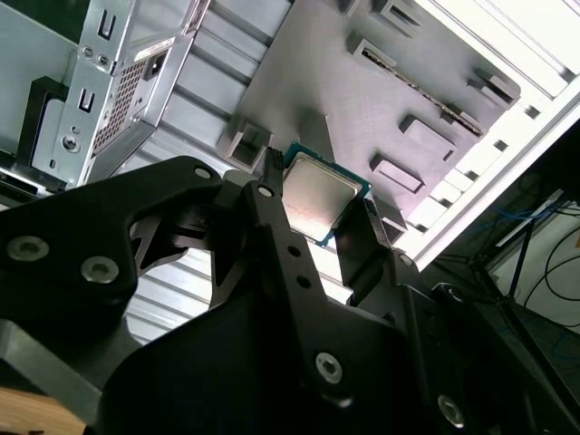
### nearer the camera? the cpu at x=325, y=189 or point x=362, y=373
point x=362, y=373

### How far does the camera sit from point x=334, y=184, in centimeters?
14.8

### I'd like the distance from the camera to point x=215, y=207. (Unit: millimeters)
108

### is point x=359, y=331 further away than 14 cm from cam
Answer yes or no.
no

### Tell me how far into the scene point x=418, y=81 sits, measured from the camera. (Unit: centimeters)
32.3

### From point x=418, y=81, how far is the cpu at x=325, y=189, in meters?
0.231

